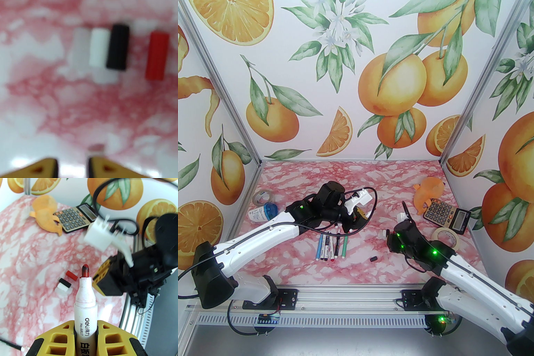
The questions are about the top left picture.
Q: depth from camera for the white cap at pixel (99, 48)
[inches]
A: approx. 7.3 inches
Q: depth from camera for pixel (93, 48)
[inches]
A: approx. 7.4 inches
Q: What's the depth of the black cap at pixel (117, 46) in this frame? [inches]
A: approx. 7.1 inches
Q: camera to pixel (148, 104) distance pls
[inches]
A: approx. 7.4 inches
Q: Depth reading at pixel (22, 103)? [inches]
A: approx. 8.5 inches
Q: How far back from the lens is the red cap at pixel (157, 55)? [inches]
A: approx. 6.8 inches
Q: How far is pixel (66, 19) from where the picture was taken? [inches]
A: approx. 8.0 inches
